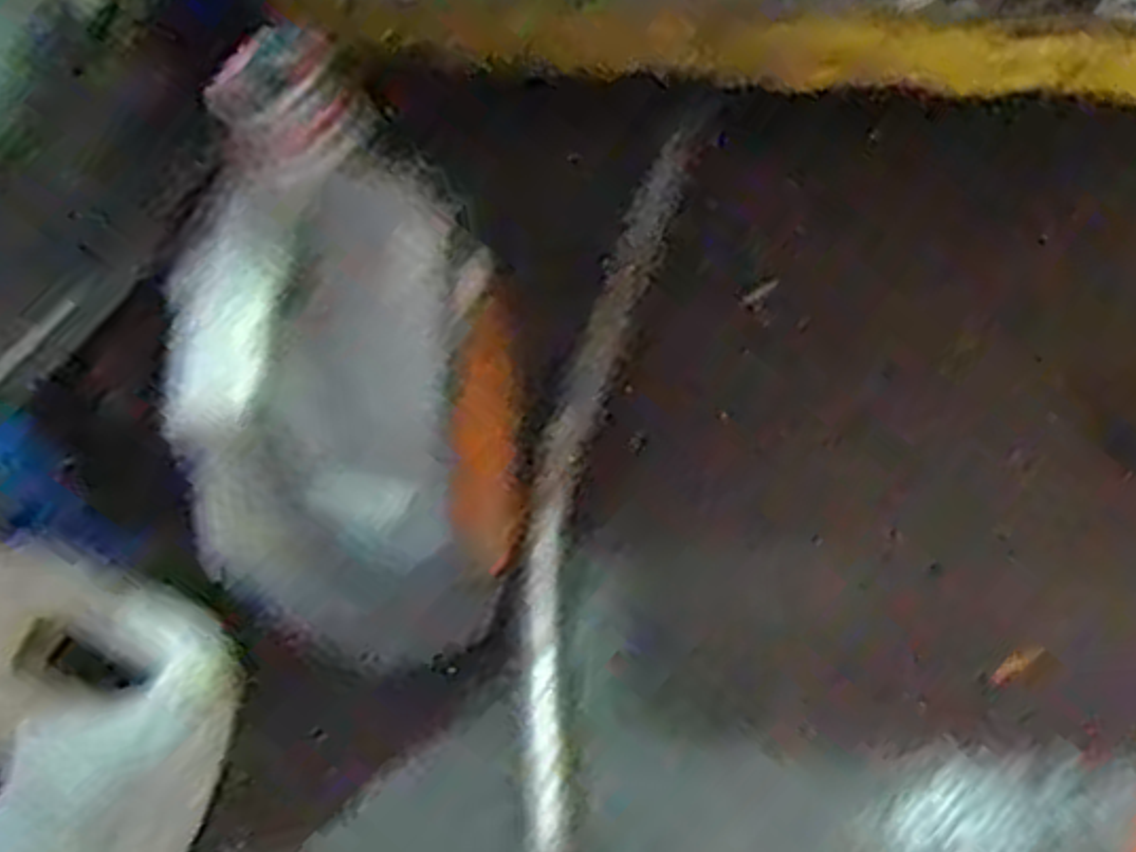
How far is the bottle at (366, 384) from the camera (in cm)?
65.2
